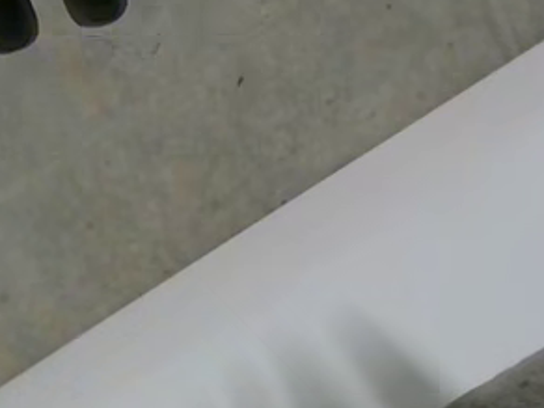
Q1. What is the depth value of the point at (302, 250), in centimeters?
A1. Approximately 48.1 centimeters.

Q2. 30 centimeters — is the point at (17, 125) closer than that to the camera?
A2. no

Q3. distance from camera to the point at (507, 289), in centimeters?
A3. Its depth is about 31.3 centimeters.

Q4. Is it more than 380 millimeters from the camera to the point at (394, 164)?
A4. yes

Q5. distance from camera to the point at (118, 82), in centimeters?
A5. The depth is 55.4 centimeters.

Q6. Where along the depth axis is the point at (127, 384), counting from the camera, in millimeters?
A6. Roughly 445 millimeters.

